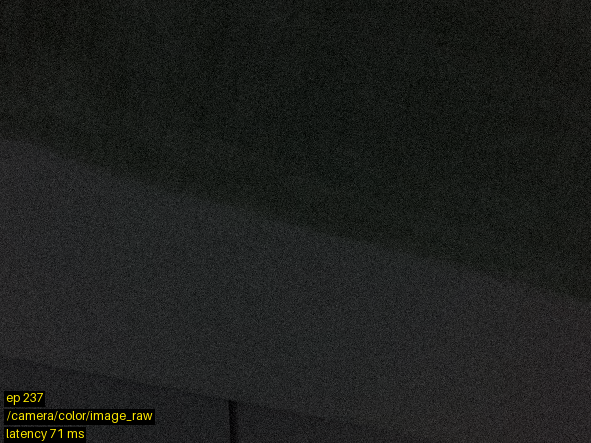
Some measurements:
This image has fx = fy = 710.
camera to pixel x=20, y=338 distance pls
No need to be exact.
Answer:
Pixel x=20, y=338 has a depth from the camera of 272 mm.
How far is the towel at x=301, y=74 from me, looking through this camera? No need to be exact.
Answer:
The towel at x=301, y=74 sits 213 mm from the camera.
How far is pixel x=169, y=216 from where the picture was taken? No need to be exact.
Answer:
From where the picture was taken, pixel x=169, y=216 is about 245 mm away.
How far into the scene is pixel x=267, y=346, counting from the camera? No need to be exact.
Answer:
The depth of pixel x=267, y=346 is 289 mm.
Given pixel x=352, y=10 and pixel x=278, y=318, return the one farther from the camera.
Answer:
Of the pair pixel x=352, y=10 and pixel x=278, y=318, the one farther out is pixel x=278, y=318.
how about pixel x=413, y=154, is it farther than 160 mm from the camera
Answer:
Yes
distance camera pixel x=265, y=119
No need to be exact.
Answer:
Pixel x=265, y=119 appears at a camera distance of 219 mm.
